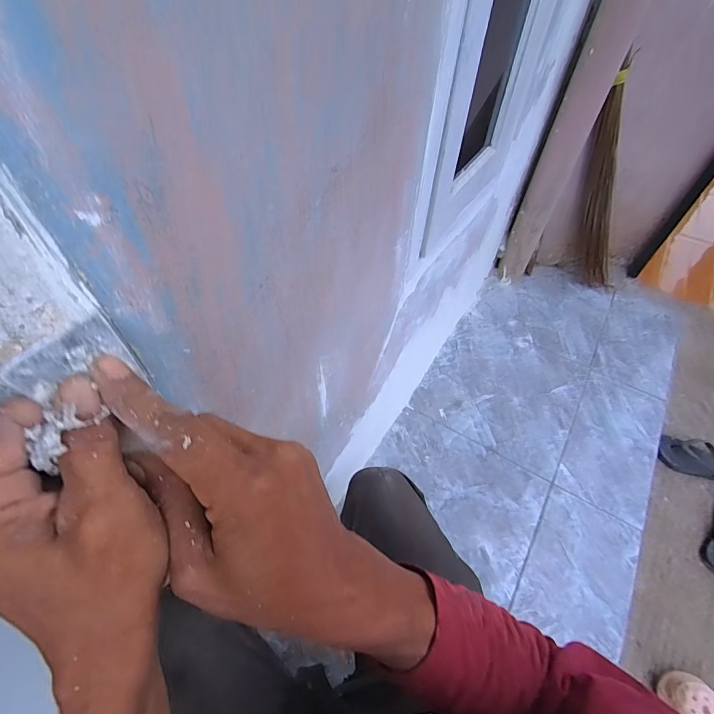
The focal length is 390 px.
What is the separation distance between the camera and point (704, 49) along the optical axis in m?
0.95

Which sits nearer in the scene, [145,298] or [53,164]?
[53,164]

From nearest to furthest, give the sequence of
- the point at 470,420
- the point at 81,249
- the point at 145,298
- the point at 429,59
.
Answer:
the point at 81,249
the point at 145,298
the point at 429,59
the point at 470,420

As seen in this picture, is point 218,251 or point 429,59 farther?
point 429,59

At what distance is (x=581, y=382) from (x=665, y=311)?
481 millimetres

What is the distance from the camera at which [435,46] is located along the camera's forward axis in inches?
14.52

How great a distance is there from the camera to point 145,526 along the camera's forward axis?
0.17 m

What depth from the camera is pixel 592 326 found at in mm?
1247

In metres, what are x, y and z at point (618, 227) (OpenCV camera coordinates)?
(0.894, -0.443, 1.354)

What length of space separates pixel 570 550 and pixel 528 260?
2.825 ft

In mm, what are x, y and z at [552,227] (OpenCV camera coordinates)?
(632, -418, 1278)

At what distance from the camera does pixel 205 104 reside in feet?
0.62

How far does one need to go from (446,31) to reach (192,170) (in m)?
0.33

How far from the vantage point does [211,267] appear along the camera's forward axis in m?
0.24

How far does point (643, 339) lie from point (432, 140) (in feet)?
3.64

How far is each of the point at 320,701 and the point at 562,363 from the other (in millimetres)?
1015

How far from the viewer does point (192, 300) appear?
0.24m

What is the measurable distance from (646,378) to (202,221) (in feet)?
4.26

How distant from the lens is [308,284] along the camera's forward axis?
0.35 meters

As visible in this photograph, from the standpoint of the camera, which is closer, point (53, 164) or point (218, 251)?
point (53, 164)

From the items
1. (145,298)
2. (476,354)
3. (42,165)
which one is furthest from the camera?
(476,354)

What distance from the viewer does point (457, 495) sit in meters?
0.89

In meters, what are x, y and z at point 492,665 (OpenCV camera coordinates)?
(0.091, 0.208, 0.259)
